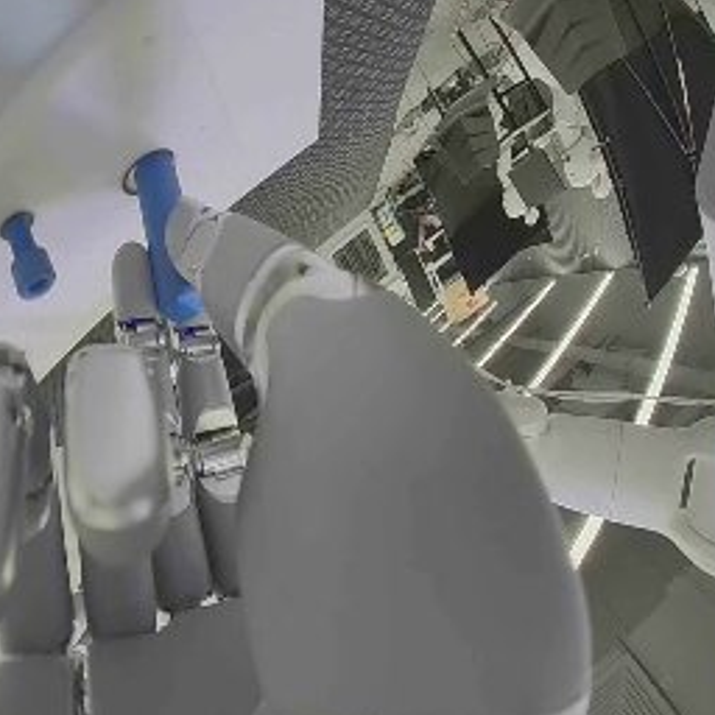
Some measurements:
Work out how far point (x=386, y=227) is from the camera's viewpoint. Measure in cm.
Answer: 314.8 centimeters
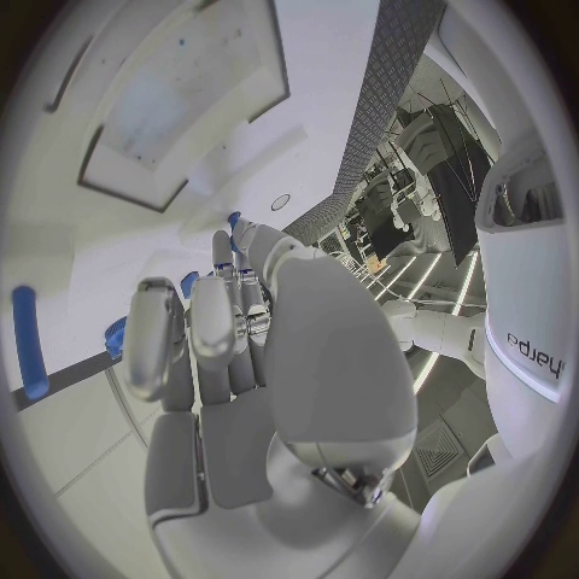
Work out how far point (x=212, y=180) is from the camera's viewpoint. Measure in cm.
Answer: 8.0 centimeters
